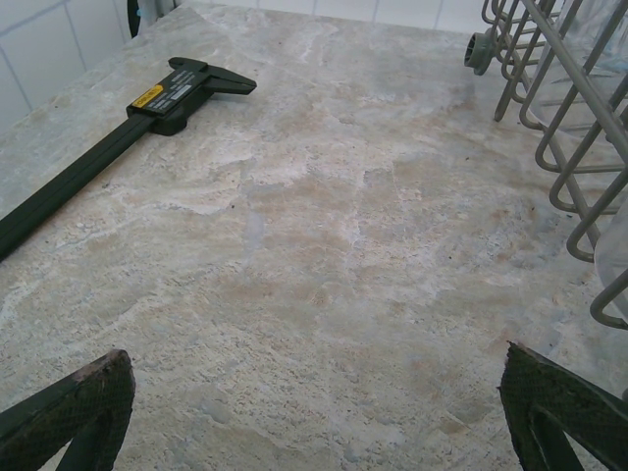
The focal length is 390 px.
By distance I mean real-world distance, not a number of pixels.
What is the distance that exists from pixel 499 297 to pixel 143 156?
0.21 meters

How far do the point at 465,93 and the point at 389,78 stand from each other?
6.5 centimetres

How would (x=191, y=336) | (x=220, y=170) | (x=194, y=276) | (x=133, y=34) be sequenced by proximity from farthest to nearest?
(x=133, y=34) → (x=220, y=170) → (x=194, y=276) → (x=191, y=336)

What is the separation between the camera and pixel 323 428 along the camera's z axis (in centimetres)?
13.0

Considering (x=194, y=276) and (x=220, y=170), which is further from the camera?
(x=220, y=170)

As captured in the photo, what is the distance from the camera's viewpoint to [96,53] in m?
0.40

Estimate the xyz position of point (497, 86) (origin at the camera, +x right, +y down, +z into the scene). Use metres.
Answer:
(0.159, -0.130, 0.329)

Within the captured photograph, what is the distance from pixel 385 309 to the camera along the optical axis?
0.17 metres

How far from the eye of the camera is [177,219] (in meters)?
0.20

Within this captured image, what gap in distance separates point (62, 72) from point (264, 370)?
0.36 m

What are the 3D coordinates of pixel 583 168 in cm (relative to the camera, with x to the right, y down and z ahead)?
(17.2, -4.4, 24.2)

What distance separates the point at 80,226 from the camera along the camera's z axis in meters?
0.19

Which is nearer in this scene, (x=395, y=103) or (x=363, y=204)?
(x=363, y=204)

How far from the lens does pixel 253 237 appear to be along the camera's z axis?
0.19 meters

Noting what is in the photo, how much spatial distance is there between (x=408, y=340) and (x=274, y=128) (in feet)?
0.56

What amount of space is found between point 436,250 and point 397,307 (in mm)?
42

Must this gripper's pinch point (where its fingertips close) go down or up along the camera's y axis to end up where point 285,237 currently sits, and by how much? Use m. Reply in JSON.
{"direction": "up", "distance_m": 0.033}

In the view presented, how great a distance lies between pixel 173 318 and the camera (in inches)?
6.12

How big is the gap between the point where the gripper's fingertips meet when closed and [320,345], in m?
0.06

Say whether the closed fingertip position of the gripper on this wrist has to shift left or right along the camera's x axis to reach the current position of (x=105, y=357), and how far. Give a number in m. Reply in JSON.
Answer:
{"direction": "left", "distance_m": 0.048}

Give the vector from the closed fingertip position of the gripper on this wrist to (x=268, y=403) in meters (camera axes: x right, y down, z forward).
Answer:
(-0.017, 0.025, 0.039)

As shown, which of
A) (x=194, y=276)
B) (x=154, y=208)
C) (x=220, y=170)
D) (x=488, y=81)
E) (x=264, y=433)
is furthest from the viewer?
(x=488, y=81)

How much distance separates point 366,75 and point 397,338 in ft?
0.83

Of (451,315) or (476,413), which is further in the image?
(451,315)

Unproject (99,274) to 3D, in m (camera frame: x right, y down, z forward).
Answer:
(-0.094, 0.016, 0.169)

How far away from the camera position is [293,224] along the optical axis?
0.648 feet

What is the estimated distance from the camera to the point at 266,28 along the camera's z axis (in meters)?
0.40
